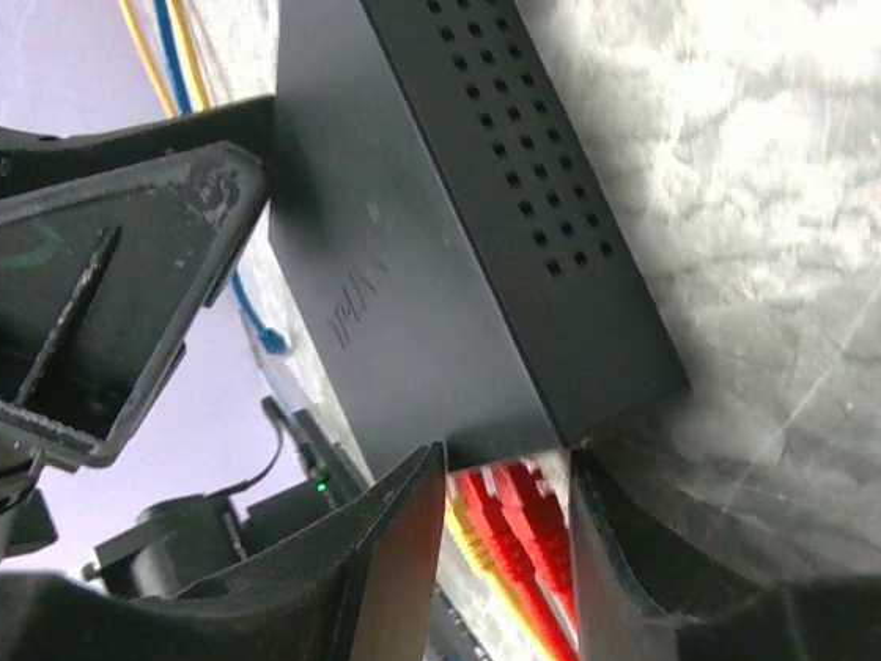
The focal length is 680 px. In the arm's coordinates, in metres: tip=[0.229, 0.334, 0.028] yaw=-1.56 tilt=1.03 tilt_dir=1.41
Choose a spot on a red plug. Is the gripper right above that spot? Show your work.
Red plug: at (534, 512)
Spot straight below the gripper: (503, 460)
Error right in the image ≈ 0.010 m
Error up in the image ≈ -0.008 m
Image right, in the arm's axes = (cos(yaw), sin(yaw)) = (cos(-1.56), sin(-1.56)) = (0.011, -1.000)
Image up, in the arm's axes = (-sin(yaw), cos(yaw)) = (1.000, 0.011)
Move = error right × image right + error up × image up = 0.010 × (0.011, -1.000) + (-0.008) × (1.000, 0.011) = (-0.008, -0.010) m
Goal = tip + move = (0.229, 0.334) + (-0.008, -0.010) = (0.221, 0.324) m
Distance to move = √((-0.008)² + (-0.010)²) = 0.013 m
Lined up (within 0.02 m)? 0.013 < 0.02, so yes
